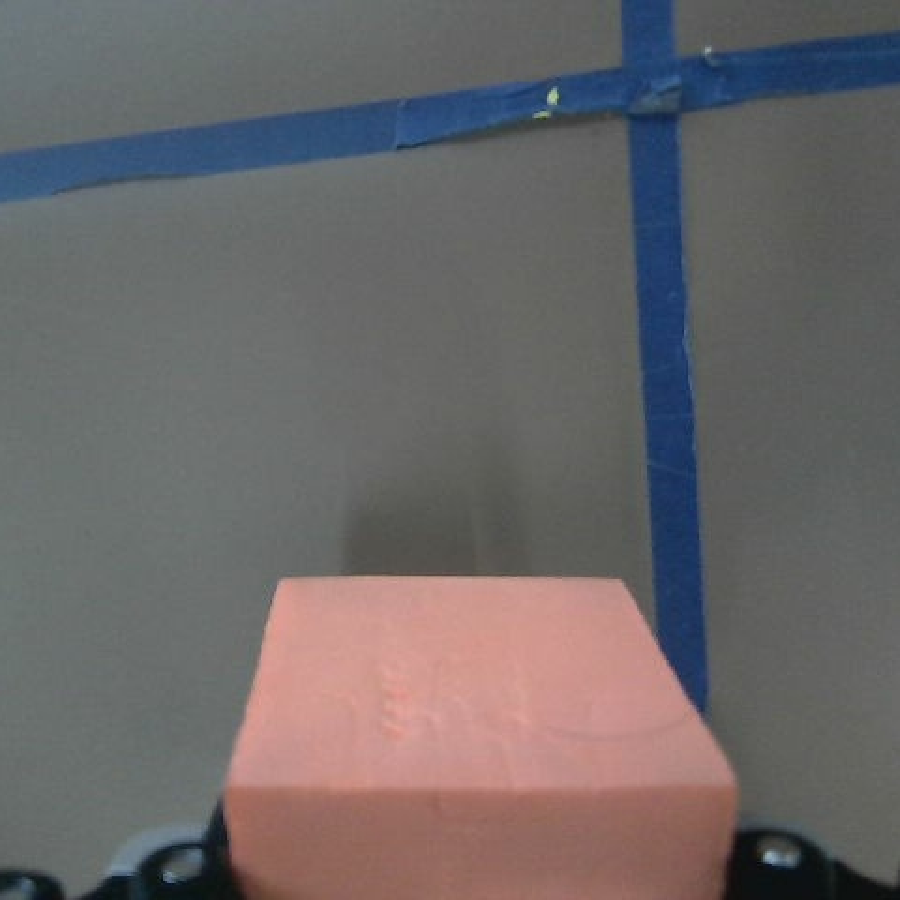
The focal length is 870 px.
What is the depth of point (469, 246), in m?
0.18
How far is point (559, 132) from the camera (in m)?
0.17
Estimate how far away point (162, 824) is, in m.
0.20
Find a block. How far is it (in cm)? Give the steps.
Location: (454, 739)
Edge pixels: (239, 738), (711, 738)
Apparent span = 711 − 239 = 472 px
Real span ≈ 6.4 cm
Depth = focal length × real span ÷ apparent span = 870 × 6.4 ÷ 472 = 11.8 cm
